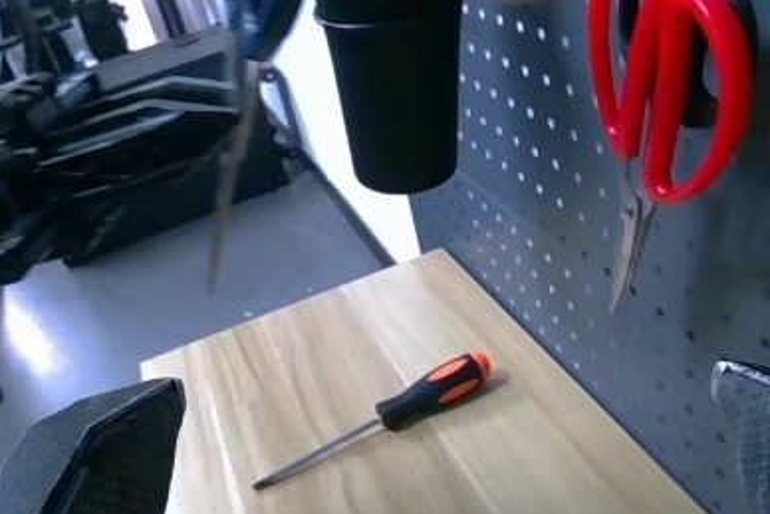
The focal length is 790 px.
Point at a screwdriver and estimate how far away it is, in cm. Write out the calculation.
Position in the image: (463, 376)
Edge pixels: (267, 487), (490, 360)
Apparent size = sqrt((490 - 267)^2 + (487 - 360)^2) = 257 px
Physical size: about 17.2 cm
Distance from the camera = focal length * physical size / apparent size = 790 * 17.2 / 257 = 52.9 cm
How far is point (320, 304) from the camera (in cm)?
69.4
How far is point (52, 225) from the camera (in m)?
0.311
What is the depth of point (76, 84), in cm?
31.1
